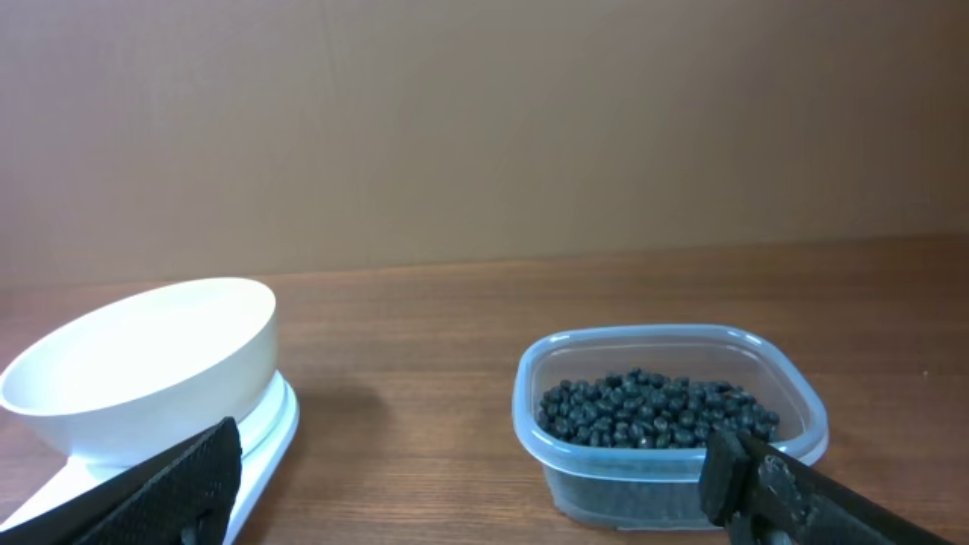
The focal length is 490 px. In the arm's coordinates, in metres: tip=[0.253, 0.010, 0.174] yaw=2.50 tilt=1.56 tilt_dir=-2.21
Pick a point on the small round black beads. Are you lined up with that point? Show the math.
Small round black beads: pixel (653, 412)
Going straight down, the gripper lands: below the image
Gap right in the image: about 0.086 m
Gap up in the image: about 0.149 m
Image right, in the arm's axes = (cos(yaw), sin(yaw)) = (cos(2.50), sin(2.50)) = (-0.801, 0.598)
Image up, in the arm's axes = (-sin(yaw), cos(yaw)) = (-0.598, -0.801)
Move = gap right * image right + gap up * image up = 0.086 * (-0.801, 0.598) + 0.149 * (-0.598, -0.801) = (-0.158, -0.068) m
New position = tip + move = (0.253, 0.010) + (-0.158, -0.068) = (0.095, -0.058) m
Length of the move = sqrt((-0.158)^2 + (-0.068)^2) = 0.172 m
Lined up (within 0.02 m)? 0.172 >= 0.02, so no
